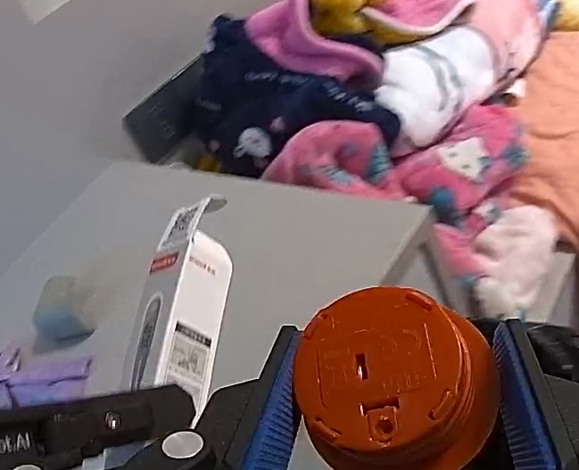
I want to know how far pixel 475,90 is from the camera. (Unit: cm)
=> approximately 77 centimetres
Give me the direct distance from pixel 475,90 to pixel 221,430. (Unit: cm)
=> approximately 78 centimetres
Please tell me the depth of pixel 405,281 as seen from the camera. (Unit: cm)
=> approximately 37 centimetres
